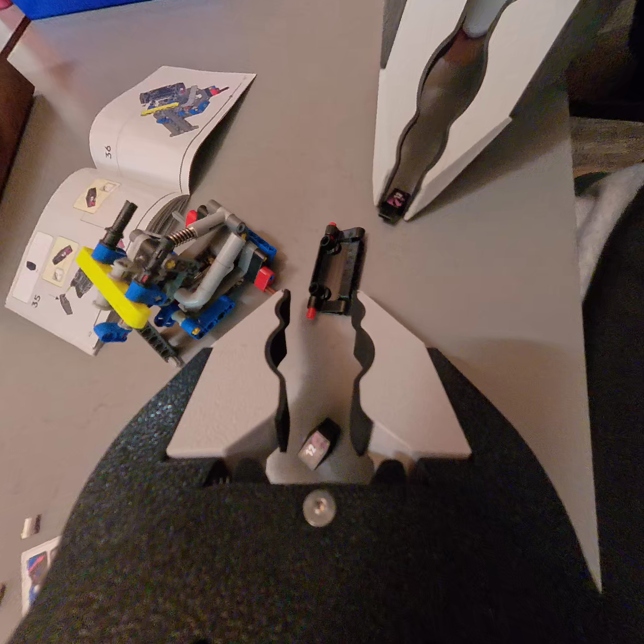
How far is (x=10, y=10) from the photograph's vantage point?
0.362 metres

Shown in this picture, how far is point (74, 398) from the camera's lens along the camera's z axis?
180mm

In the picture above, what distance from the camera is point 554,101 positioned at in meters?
0.178

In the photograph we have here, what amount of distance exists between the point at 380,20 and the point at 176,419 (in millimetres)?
336

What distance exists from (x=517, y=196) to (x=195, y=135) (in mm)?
233

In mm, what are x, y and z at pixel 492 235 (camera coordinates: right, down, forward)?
(102, -51, 161)

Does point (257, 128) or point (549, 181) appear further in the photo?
point (257, 128)

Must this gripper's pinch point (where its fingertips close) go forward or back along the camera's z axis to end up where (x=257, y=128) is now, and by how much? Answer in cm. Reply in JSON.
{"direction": "forward", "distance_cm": 6.8}

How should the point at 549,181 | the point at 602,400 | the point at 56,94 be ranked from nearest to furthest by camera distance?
the point at 602,400, the point at 549,181, the point at 56,94

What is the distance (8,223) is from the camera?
0.791 feet

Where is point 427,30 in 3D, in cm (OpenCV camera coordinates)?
(4.7, -13.1, 12.1)

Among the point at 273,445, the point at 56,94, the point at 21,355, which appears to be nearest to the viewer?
the point at 273,445

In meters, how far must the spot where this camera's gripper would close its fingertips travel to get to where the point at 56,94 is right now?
0.386

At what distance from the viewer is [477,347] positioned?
145 mm

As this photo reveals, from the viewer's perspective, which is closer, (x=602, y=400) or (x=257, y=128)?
(x=602, y=400)

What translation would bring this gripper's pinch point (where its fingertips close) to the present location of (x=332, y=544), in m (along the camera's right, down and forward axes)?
(0.002, 0.052, -0.107)

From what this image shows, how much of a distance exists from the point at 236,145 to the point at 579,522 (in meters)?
0.310

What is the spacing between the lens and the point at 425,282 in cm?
16.0

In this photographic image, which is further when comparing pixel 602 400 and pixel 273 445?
pixel 602 400

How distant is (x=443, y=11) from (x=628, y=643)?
0.274 m

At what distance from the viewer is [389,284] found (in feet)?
0.539

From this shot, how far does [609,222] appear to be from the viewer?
0.182 metres

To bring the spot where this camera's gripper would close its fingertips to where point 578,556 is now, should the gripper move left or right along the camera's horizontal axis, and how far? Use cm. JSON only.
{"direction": "right", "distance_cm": 4.5}

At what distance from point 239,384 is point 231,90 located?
27.3cm

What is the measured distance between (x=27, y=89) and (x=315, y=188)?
349 mm

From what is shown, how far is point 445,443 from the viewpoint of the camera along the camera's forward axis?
0.213 ft

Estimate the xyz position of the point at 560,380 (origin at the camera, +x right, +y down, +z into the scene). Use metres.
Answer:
(0.118, 0.029, 0.134)
